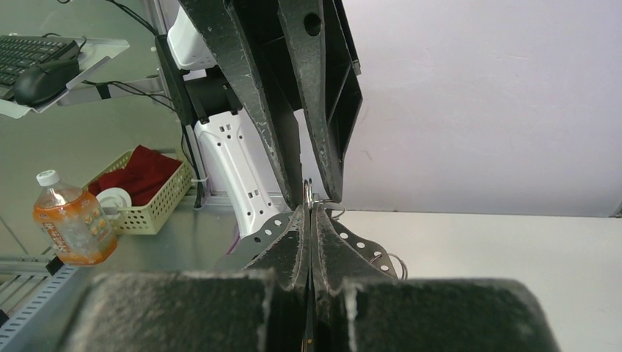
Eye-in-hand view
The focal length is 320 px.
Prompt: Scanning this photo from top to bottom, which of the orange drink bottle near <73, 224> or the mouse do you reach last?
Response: the orange drink bottle

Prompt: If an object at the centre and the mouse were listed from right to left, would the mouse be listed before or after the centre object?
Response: after

